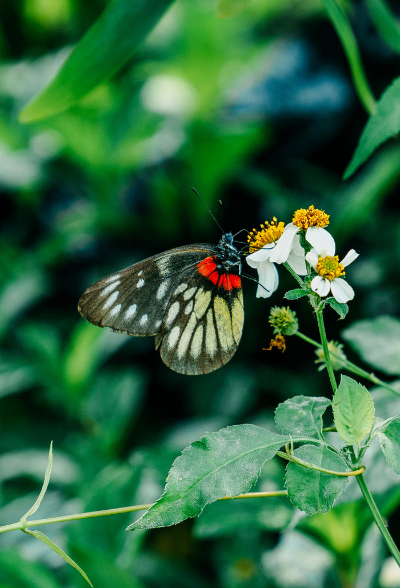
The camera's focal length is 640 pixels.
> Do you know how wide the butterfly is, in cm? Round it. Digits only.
5
